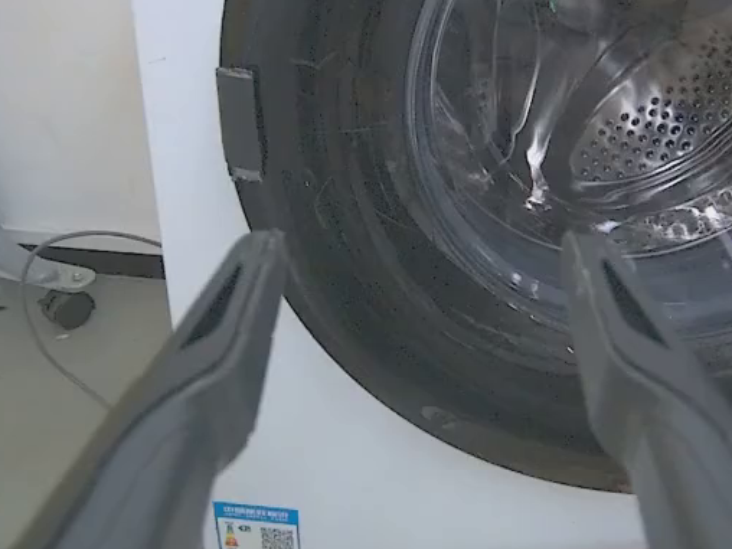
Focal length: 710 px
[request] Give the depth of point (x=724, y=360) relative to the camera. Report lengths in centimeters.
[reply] Maybe 43.4 cm.
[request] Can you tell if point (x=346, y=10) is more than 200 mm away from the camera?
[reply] Yes.
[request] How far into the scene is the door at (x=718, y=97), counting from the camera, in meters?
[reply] It's roughly 0.409 m from the lens.
